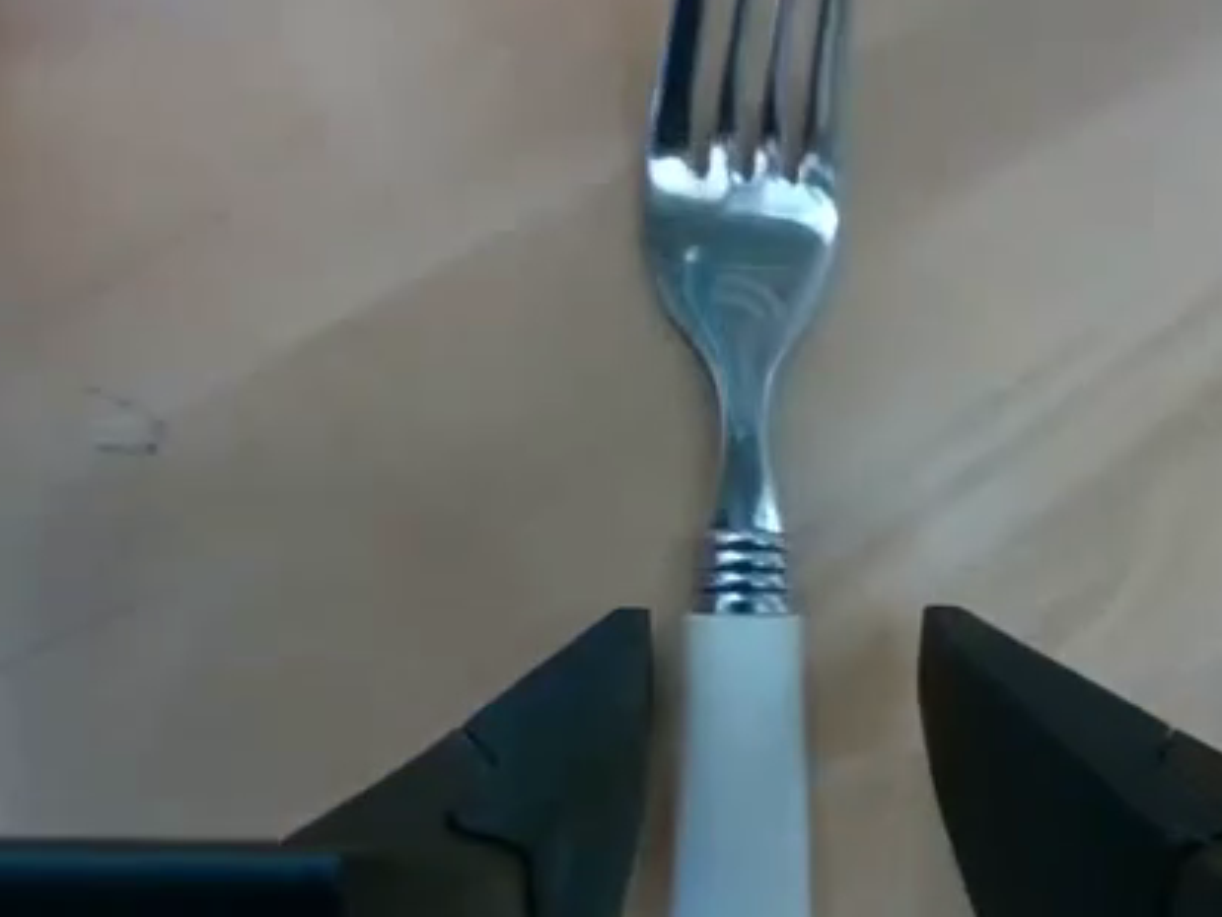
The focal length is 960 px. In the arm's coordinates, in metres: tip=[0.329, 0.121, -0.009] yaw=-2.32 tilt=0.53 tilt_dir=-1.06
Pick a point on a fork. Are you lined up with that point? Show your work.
Fork: pixel (747, 199)
Where the gripper would land: (799, 655)
Error right in the image: about -0.006 m
Error up in the image: about 0.053 m
Image right, in the arm's axes = (cos(yaw), sin(yaw)) = (cos(-2.32), sin(-2.32)) = (-0.681, -0.732)
Image up, in the arm's axes = (-sin(yaw), cos(yaw)) = (0.732, -0.681)
Move = error right * image right + error up * image up = -0.006 * (-0.681, -0.732) + 0.053 * (0.732, -0.681) = (0.043, -0.032) m
Goal = tip + move = (0.329, 0.121) + (0.043, -0.032) = (0.372, 0.089) m
Distance to move = sqrt(0.043^2 + (-0.032)^2) = 0.054 m
Lined up (within 0.02 m)? 0.054 >= 0.02, so no
